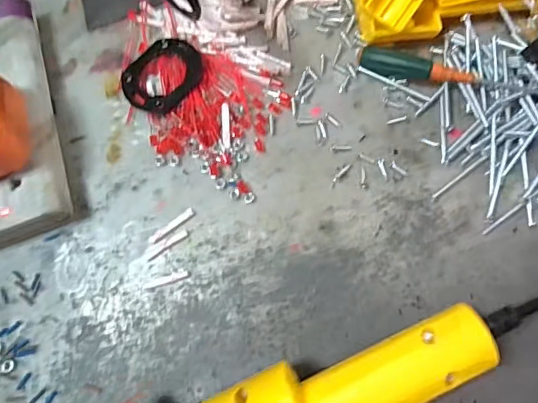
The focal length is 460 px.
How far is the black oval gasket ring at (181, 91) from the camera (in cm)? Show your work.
Edge pixels: (132, 107), (193, 46)
Actual span ≈ 6.1 cm
Span in pixels = √((193 - 132)² + (107 - 46)²) = 86 px
Depth = focal length × actual span / span in pixels = 460 × 6.1 / 86 = 32.6 cm
